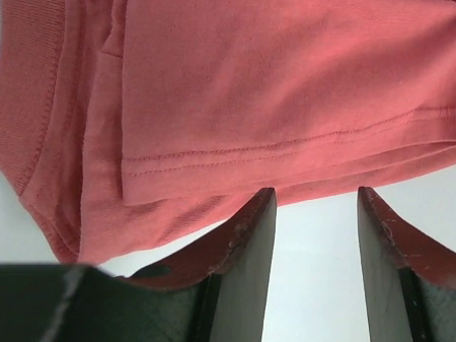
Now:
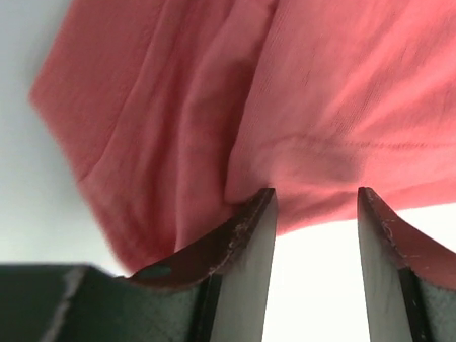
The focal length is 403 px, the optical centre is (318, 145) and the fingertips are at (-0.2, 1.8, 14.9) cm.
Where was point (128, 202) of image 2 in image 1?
[59, 210]
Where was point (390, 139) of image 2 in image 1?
[266, 140]
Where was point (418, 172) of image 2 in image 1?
[305, 166]
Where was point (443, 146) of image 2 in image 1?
[315, 139]
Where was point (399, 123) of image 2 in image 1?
[269, 126]
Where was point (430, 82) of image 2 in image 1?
[285, 89]
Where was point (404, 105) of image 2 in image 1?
[269, 110]
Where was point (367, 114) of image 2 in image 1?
[231, 123]
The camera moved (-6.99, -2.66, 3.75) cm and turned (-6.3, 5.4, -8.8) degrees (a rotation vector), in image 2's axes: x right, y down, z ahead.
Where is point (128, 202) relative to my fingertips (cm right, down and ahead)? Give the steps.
Same point in image 1: (59, 210)
Lens distortion: small
Without the rotation = (59, 210) rotated by (6.3, -5.4, 8.8) degrees = (0, 122)
Disparity in x = 0 − 128 = -128 px
Pixels from centre = 0 − 318 = -318 px
Depth = (focal length × move right − pixels from centre × move ahead) / disparity = (403 × (-6.99) − (-318) × 3.75) / (-128) = (-2816.97 − (-1192.5)) / (-128) = -1624.47 / (-128) = 12.7 cm
Right of the camera = (x − centre x) × depth / focal length = (128 − 318) × 12.7 / 403 = -6.0 cm
Down from the camera = (y − centre y) × depth / focal length = (202 − 145) × 12.7 / 403 = 1.8 cm
From the fingertips = (right, down, depth) − fingertips = (-6.0, 1.8, 12.7) − (-0.2, 1.8, 14.9) = (-5.8, 0.0, -2.2) cm
Between the fingers? no
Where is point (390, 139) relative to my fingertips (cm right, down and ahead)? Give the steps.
Same point in image 1: (266, 140)
Lens distortion: small
Without the rotation = (266, 140) rotated by (6.3, -5.4, 8.8) degrees = (231, 84)
Disparity in x = 231 − 390 = -159 px
Pixels from centre = 231 − 318 = -87 px
Depth = (focal length × move right − pixels from centre × move ahead) / disparity = (403 × (-6.99) − (-87) × 3.75) / (-159) = (-2816.97 − (-326.25)) / (-159) = -2490.72 / (-159) = 15.7 cm
Right of the camera = (x − centre x) × depth / focal length = (390 − 318) × 15.7 / 403 = 2.8 cm
Down from the camera = (y − centre y) × depth / focal length = (139 − 145) × 15.7 / 403 = -0.2 cm
From the fingertips = (right, down, depth) − fingertips = (2.8, -0.2, 15.7) − (-0.2, 1.8, 14.9) = (3.0, -2.0, 0.8) cm
Between the fingers? no
